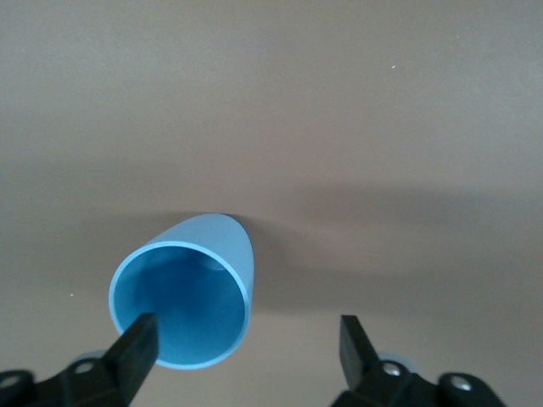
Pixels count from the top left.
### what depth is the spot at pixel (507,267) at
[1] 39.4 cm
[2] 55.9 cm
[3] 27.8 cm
[3] 27.8 cm

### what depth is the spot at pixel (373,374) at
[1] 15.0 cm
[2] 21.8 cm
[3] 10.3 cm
[3] 10.3 cm

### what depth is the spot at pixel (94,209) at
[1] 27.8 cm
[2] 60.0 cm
[1] 27.8 cm

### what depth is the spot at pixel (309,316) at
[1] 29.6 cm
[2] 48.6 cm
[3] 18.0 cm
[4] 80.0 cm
[1] 29.6 cm

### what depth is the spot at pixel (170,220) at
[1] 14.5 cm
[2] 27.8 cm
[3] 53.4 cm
[2] 27.8 cm

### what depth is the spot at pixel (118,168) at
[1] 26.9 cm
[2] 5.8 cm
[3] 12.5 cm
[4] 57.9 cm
[1] 26.9 cm

